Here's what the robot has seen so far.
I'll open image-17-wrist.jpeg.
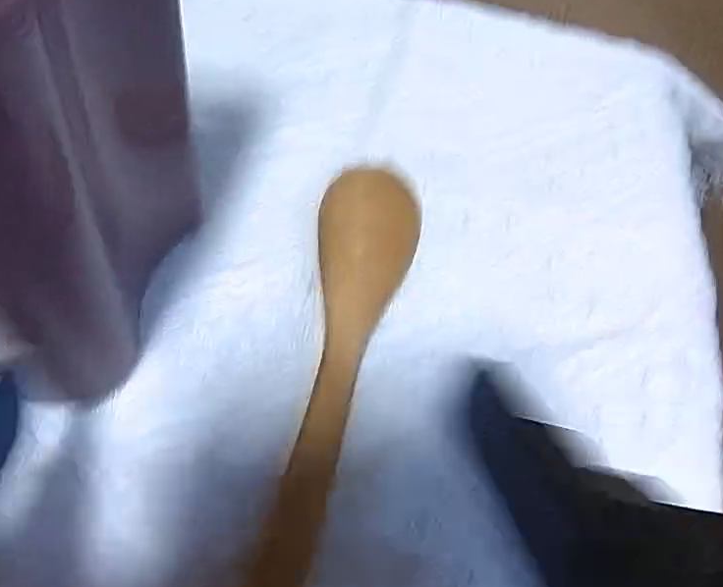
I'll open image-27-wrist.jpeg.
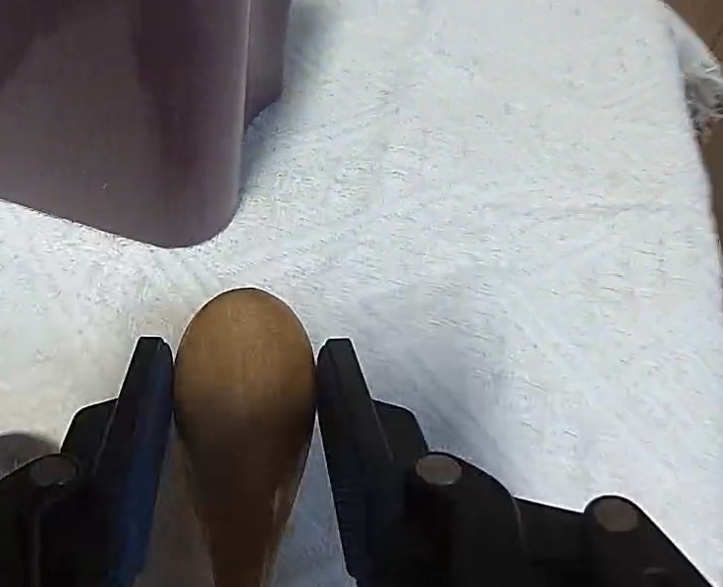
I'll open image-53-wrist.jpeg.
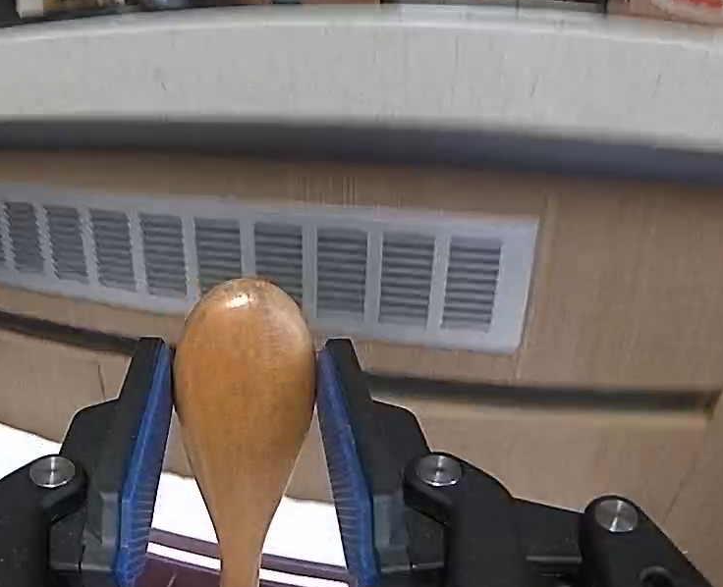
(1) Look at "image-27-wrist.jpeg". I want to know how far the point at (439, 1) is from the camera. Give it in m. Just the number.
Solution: 0.229
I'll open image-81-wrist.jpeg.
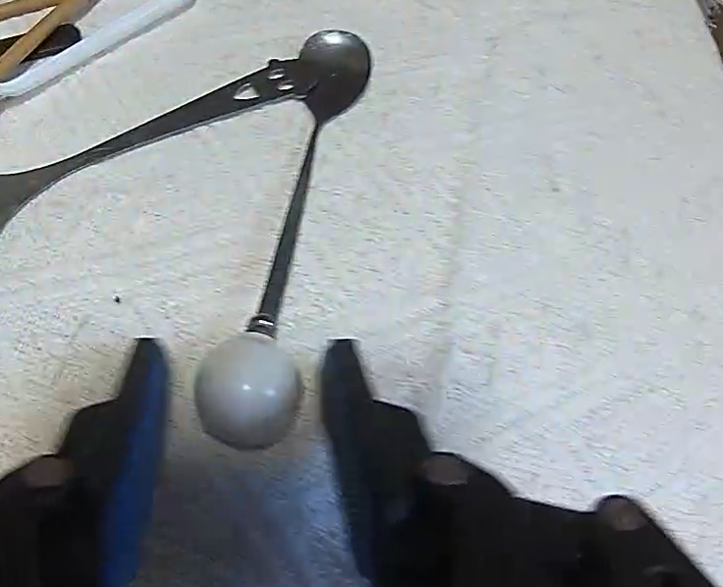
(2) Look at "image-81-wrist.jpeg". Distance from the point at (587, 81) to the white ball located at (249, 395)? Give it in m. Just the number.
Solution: 0.179
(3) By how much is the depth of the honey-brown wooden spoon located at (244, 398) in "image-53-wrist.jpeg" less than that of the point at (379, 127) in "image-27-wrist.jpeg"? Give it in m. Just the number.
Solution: 0.068
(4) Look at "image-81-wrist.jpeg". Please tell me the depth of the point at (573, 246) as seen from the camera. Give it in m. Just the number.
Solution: 0.170
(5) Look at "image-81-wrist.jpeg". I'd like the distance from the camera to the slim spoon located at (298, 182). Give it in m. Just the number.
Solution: 0.161
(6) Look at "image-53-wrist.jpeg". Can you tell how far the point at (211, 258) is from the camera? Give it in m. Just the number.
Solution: 0.362
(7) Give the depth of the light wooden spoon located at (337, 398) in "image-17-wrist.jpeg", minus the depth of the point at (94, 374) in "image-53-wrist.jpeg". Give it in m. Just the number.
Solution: -0.286
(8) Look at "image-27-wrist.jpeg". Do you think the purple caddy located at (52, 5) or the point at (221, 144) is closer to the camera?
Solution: purple caddy located at (52, 5)
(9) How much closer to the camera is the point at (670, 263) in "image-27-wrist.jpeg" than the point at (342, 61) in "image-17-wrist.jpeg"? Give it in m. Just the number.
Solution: 0.039
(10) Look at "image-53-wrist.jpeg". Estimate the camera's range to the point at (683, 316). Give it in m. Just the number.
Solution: 0.335
